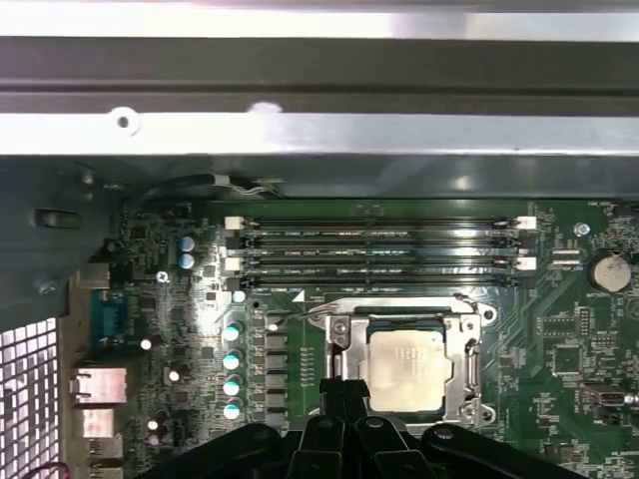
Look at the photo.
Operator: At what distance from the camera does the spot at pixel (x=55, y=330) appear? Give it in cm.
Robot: Looks like 17.6 centimetres.
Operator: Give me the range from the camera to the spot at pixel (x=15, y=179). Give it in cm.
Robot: Approximately 11.4 centimetres.
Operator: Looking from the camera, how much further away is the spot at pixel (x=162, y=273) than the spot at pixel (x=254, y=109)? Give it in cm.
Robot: It's 14.8 centimetres farther away.
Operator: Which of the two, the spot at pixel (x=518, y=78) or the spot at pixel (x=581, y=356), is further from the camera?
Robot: It would be the spot at pixel (x=581, y=356).
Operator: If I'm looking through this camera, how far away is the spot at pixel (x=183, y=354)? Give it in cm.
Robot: 21.5 centimetres or so.
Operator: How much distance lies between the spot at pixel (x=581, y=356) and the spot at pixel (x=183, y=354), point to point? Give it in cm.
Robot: About 22.2 centimetres.
